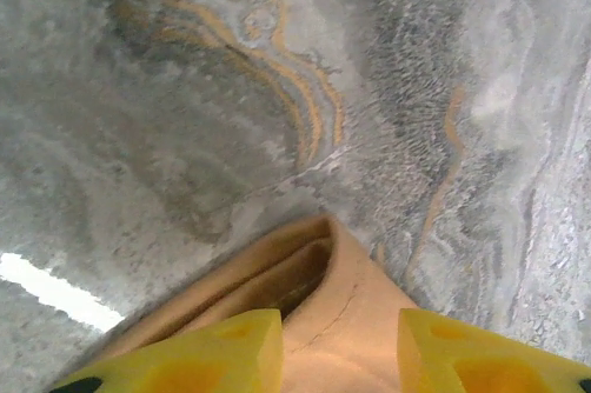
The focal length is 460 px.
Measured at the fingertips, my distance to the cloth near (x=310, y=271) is 1.9 cm.
